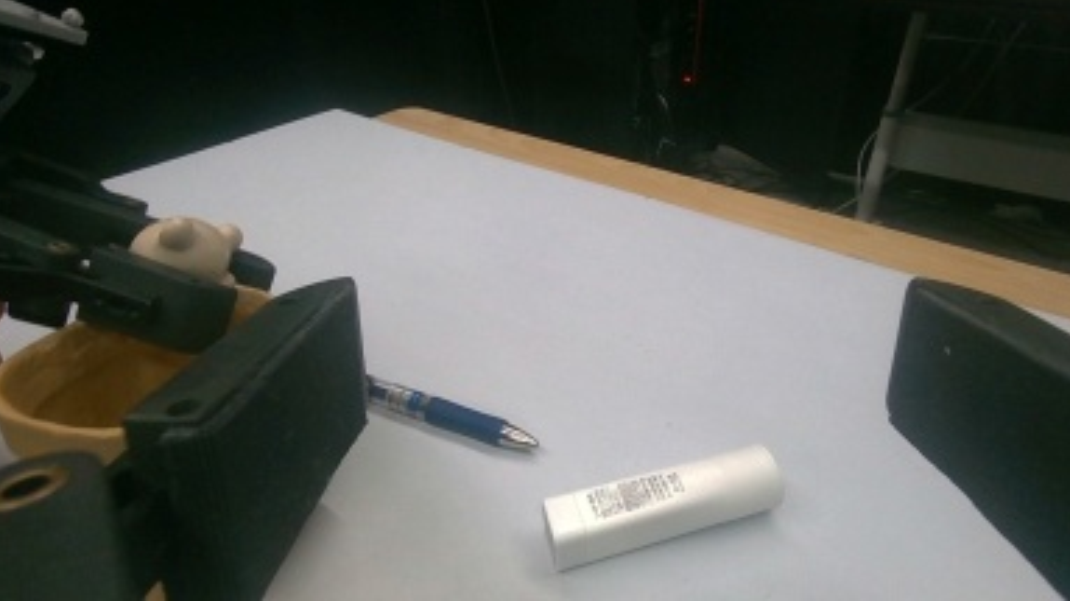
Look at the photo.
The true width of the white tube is 2.2 cm.
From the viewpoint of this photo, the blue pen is 27.1 cm away.
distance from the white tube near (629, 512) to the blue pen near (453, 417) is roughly 9.3 cm
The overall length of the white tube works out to 8.9 cm.
